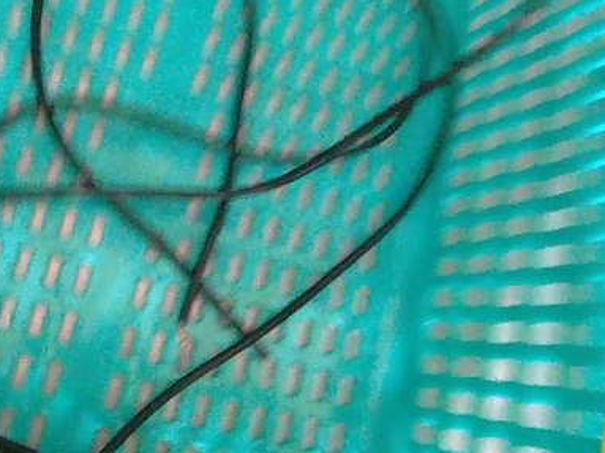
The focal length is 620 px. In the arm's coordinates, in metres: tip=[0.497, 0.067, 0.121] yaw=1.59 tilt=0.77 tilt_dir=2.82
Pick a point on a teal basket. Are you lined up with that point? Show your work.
Teal basket: pixel (588, 254)
Going straight down, the gripper lands at: (189, 400)
Offset right in the picture ≈ 0.091 m
Offset up in the picture ≈ 0.035 m
Picture right, in the arm's axes = (cos(yaw), sin(yaw)) = (cos(1.59), sin(1.59)) = (-0.019, 1.000)
Picture up, in the arm's axes = (-sin(yaw), cos(yaw)) = (-1.000, -0.019)
Move = offset right × picture right + offset up × picture up = 0.091 × (-0.019, 1.000) + 0.035 × (-1.000, -0.019) = (-0.037, 0.090) m
Goal = tip + move = (0.497, 0.067) + (-0.037, 0.090) = (0.460, 0.157) m
Distance to move = √((-0.037)² + 0.090²) = 0.097 m
Lined up (within 0.02 m)? 0.097 ≥ 0.02, so no
